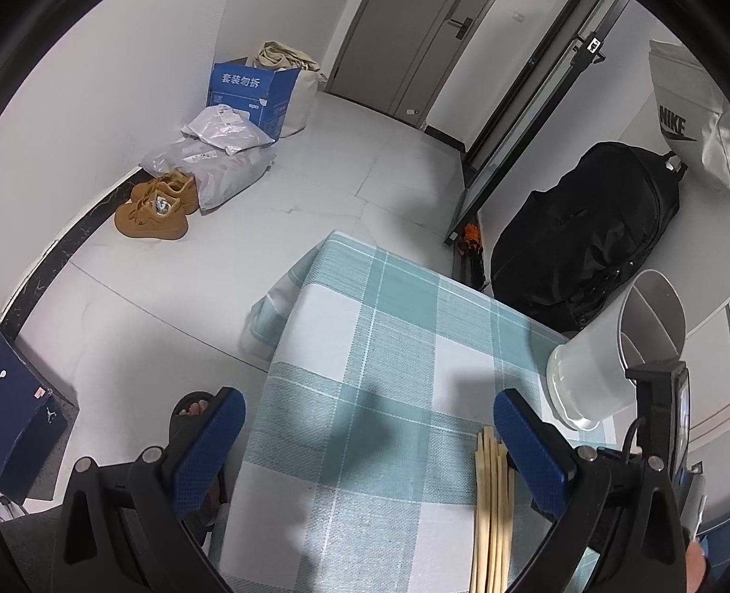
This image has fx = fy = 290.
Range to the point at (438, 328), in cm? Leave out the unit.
26.1
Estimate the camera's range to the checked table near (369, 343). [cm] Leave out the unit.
22.2
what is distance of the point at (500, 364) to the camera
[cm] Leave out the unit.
26.6
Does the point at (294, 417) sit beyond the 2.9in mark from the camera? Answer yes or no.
Yes
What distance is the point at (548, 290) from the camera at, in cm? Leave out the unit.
44.8
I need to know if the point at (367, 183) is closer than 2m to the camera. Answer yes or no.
Yes
